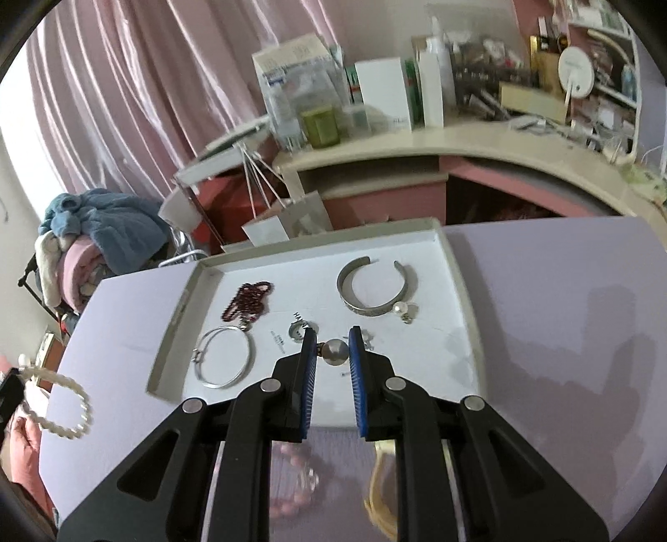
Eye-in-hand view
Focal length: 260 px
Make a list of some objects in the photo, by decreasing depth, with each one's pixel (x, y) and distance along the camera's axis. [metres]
- green candle: [320, 129]; 0.517 m
- dark red bead necklace: [247, 304]; 0.263 m
- silver bangle: [198, 352]; 0.236 m
- silver ring: [296, 332]; 0.229 m
- silver bangle: [384, 308]; 0.217 m
- pearl earring: [400, 308]; 0.209 m
- white jewelry tray: [441, 352]; 0.181 m

